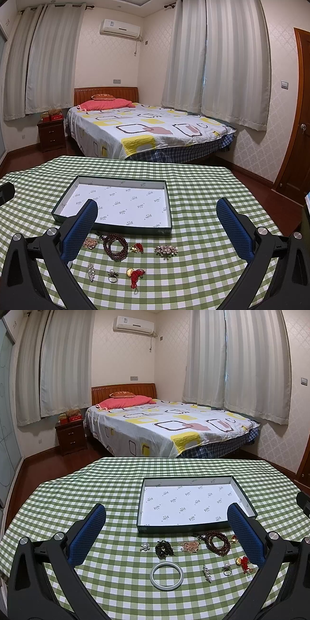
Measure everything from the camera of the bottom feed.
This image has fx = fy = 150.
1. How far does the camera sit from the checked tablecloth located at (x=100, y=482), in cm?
roughly 54.9 cm
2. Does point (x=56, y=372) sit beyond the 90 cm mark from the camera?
yep
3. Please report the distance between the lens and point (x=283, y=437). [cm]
roughly 122.6 cm
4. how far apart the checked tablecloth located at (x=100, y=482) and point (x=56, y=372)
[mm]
roughly 2243 mm
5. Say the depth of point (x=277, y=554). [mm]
roughly 44 mm
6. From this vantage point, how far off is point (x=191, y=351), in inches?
roughly 67.7 in
